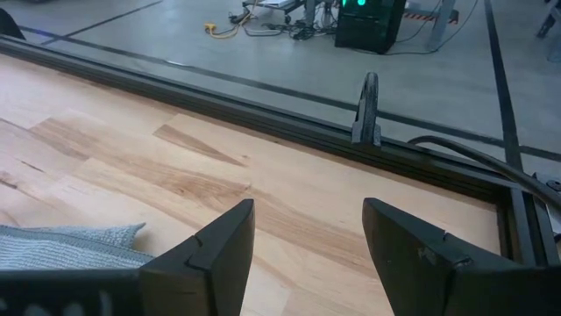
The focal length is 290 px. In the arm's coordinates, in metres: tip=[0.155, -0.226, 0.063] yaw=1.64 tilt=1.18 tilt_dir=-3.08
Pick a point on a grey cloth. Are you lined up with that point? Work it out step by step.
Grey cloth: pixel (36, 249)
Where the gripper would land, going straight down: (294, 296)
Offset right in the image ≈ -0.155 m
Offset up in the image ≈ 0.019 m
Image right, in the arm's axes = (cos(yaw), sin(yaw)) = (cos(1.64), sin(1.64)) = (-0.069, 0.998)
Image up, in the arm's axes = (-sin(yaw), cos(yaw)) = (-0.998, -0.069)
Move = offset right × image right + offset up × image up = -0.155 × (-0.069, 0.998) + 0.019 × (-0.998, -0.069) = (-0.008, -0.156) m
New position = tip + move = (0.155, -0.226) + (-0.008, -0.156) = (0.147, -0.382) m
Length of the move = √((-0.008)² + (-0.156)²) = 0.156 m
Lined up (within 0.02 m)? 0.156 ≥ 0.02, so no
